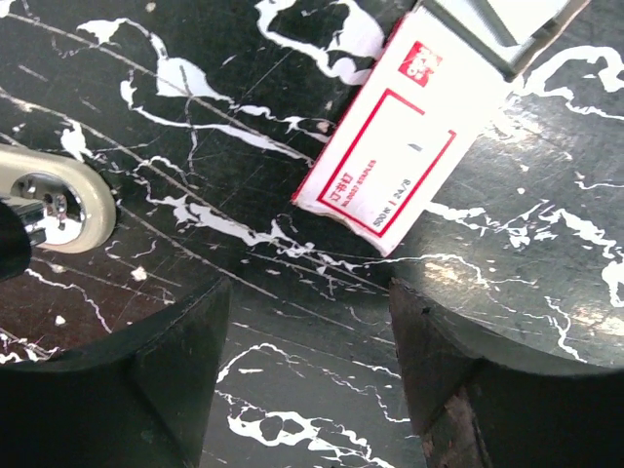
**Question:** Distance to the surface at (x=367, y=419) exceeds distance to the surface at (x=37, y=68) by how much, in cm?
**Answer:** 4.7 centimetres

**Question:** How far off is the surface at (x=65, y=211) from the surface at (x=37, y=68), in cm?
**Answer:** 5.0 centimetres

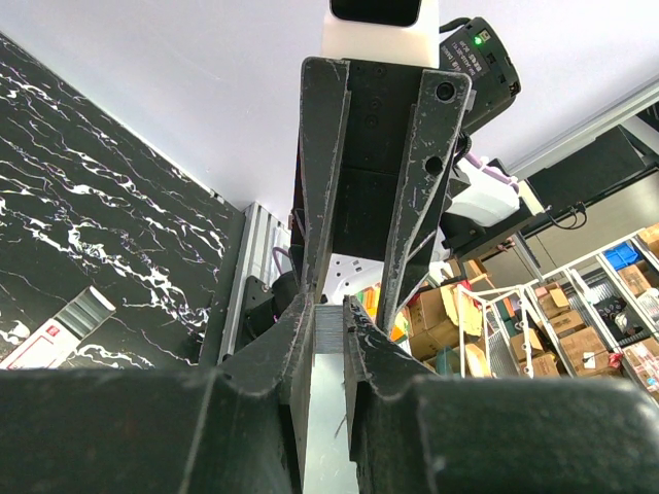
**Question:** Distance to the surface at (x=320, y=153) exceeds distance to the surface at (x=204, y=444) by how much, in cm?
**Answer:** 14.5 centimetres

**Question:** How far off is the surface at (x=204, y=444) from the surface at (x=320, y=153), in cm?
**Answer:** 15.7 centimetres

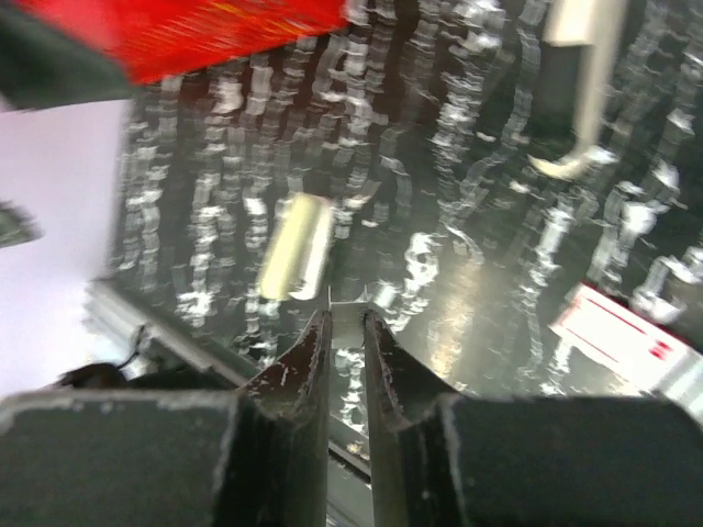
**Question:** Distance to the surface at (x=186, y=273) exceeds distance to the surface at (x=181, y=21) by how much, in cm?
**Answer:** 18.1 centimetres

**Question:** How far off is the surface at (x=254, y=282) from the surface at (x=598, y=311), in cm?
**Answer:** 34.6 centimetres

